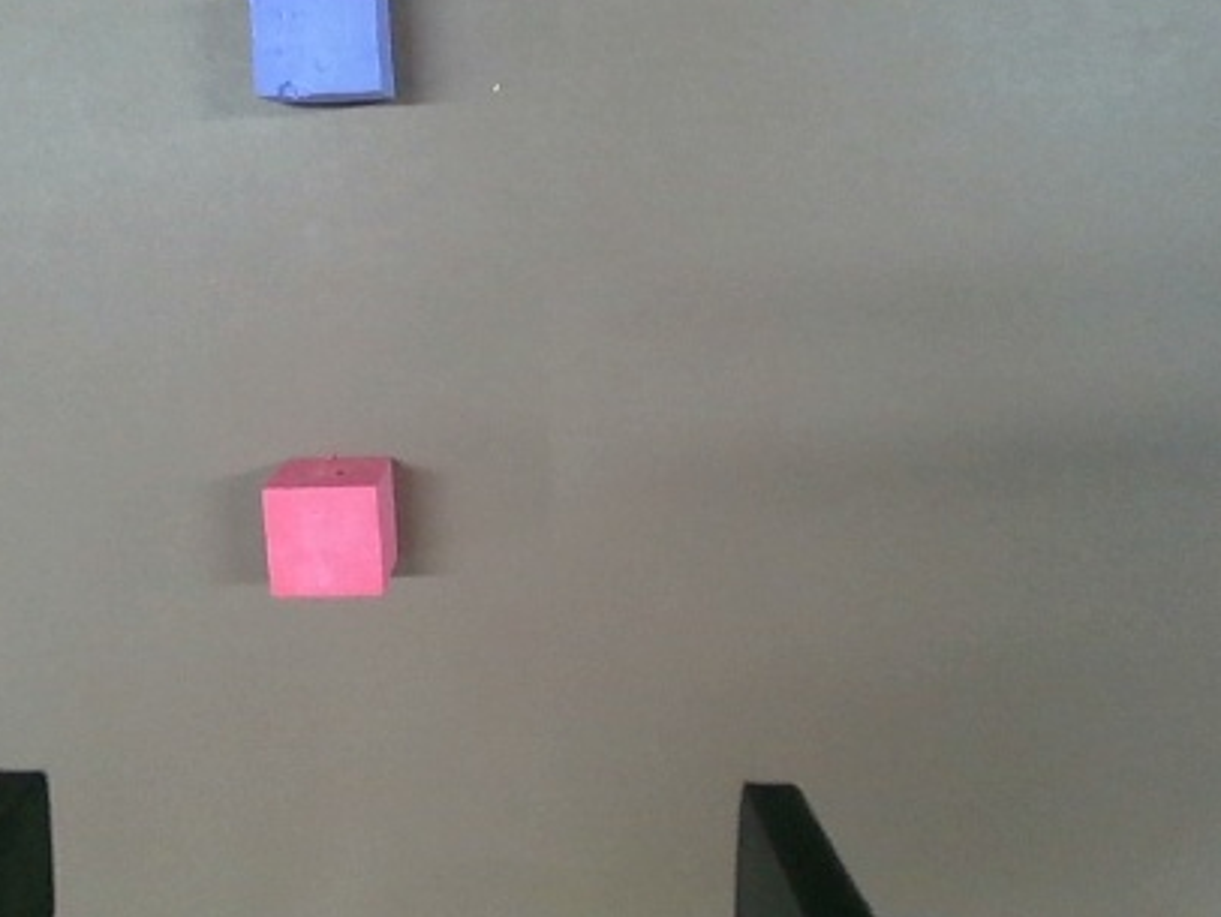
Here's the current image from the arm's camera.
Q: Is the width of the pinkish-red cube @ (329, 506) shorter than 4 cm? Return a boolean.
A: false
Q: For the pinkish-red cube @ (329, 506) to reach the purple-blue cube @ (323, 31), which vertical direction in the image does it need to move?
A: up
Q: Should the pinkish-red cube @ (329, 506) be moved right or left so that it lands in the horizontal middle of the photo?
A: right
